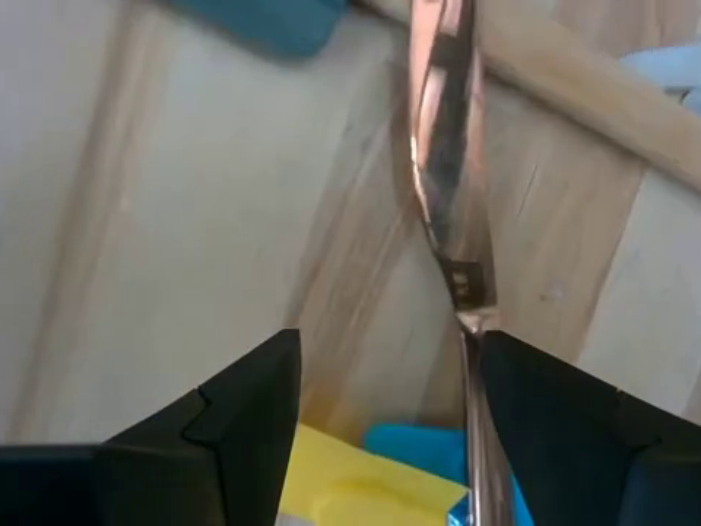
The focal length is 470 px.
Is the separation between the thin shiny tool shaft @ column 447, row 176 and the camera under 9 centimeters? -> no
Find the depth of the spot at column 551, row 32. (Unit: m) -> 0.129 meters
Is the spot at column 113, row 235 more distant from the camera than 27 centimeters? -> no
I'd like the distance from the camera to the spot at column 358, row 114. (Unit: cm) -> 12.2 centimeters
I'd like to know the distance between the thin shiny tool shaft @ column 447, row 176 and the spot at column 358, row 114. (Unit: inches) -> 1.1 inches
